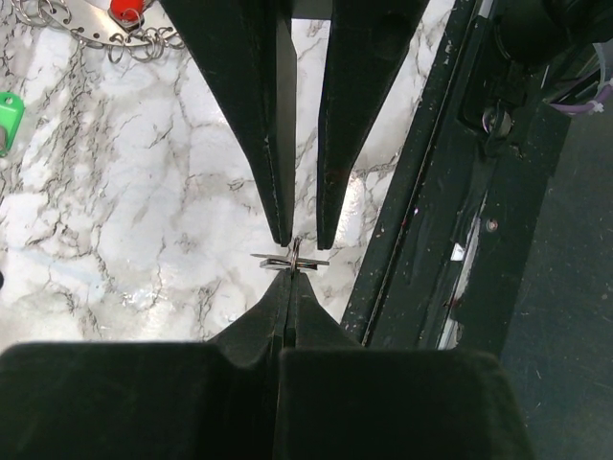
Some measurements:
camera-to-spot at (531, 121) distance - 36.0cm
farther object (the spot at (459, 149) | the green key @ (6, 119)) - the spot at (459, 149)
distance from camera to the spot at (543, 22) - 30.5cm
